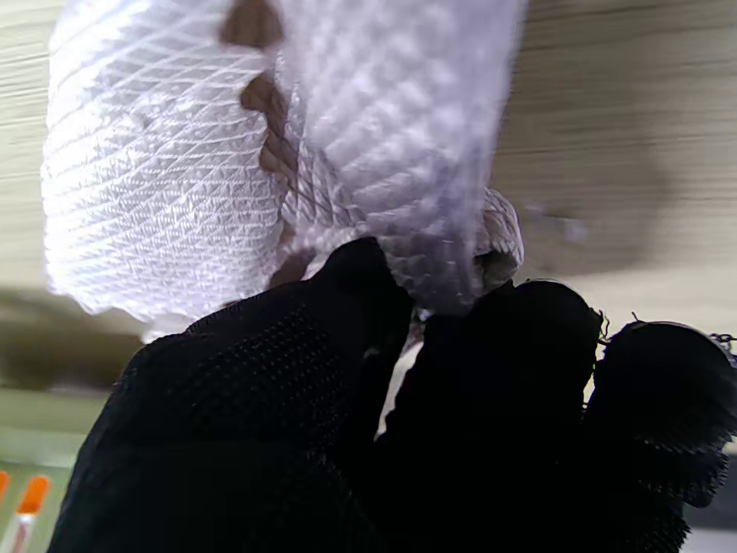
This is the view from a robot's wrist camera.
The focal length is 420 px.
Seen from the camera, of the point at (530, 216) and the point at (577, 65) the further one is the point at (530, 216).
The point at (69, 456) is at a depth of 188 mm.
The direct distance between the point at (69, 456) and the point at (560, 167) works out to 228 mm.
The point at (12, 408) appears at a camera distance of 201 mm.
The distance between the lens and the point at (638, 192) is 93 mm.
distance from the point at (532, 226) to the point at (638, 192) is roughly 24 mm
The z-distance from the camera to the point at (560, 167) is 88 mm.
